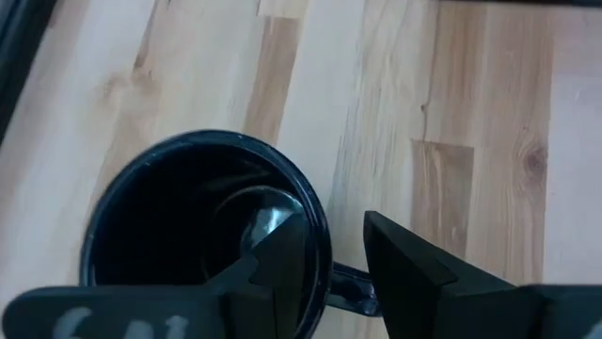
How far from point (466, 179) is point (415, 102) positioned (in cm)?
6.2

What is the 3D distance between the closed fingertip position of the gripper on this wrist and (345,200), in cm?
9.6

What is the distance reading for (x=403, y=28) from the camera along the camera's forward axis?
22.4 cm

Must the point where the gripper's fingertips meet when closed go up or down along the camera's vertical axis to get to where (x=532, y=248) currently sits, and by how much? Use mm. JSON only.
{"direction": "down", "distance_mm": 27}

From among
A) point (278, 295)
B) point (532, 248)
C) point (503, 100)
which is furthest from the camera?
point (503, 100)

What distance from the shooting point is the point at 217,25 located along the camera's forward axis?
24.5cm

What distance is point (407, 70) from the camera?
217 millimetres

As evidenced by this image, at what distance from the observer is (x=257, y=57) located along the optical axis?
0.23 metres

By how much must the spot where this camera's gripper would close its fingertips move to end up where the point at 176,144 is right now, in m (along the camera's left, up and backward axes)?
(0.061, 0.030, -0.013)

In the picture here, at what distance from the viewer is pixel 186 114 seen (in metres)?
0.23

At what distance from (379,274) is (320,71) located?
0.17 meters

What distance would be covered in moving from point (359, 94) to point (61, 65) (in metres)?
0.25

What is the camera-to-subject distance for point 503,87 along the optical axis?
206 mm

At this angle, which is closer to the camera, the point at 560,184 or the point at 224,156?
the point at 224,156

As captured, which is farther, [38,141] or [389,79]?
[38,141]

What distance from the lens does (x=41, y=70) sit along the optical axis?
25.6 centimetres

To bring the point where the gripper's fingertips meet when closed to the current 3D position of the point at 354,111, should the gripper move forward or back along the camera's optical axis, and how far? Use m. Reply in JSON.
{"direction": "forward", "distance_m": 0.106}

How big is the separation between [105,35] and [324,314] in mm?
282

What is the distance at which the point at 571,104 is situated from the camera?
198mm

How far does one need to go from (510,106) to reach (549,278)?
0.11m

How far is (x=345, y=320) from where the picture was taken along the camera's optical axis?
188 mm

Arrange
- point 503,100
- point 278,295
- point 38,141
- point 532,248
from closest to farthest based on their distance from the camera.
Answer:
1. point 278,295
2. point 532,248
3. point 503,100
4. point 38,141

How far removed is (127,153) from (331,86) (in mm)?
162

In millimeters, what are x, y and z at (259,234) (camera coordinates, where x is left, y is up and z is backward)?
(26, -36, -178)

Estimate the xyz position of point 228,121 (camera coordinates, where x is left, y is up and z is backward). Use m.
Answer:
(0.056, 0.038, -0.226)

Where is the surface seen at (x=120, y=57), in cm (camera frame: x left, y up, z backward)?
(15.2, 9.5, -25.0)
